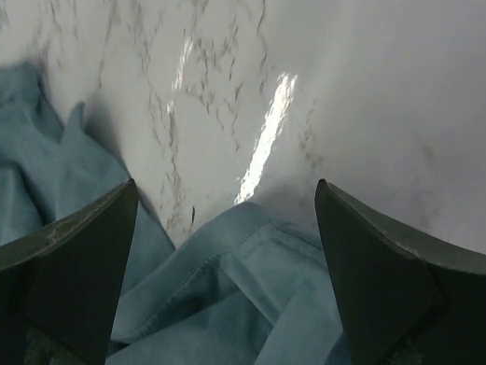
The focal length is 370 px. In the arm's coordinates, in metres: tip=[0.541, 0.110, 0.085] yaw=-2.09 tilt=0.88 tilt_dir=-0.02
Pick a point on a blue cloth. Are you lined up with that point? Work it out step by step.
Blue cloth: at (243, 294)
Going straight down, the gripper lands at: (285, 166)
Offset right in the image ≈ -0.023 m
Offset up in the image ≈ -0.081 m
Image right, in the arm's axes = (cos(yaw), sin(yaw)) = (cos(-2.09), sin(-2.09)) = (-0.496, -0.868)
Image up, in the arm's axes = (-sin(yaw), cos(yaw)) = (0.868, -0.496)
Move = offset right * image right + offset up * image up = -0.023 * (-0.496, -0.868) + (-0.081) * (0.868, -0.496) = (-0.059, 0.060) m
New position = tip + move = (0.541, 0.110) + (-0.059, 0.060) = (0.482, 0.170) m
Distance to move = sqrt((-0.059)^2 + 0.060^2) = 0.084 m
Lined up (within 0.02 m)? 0.084 >= 0.02, so no
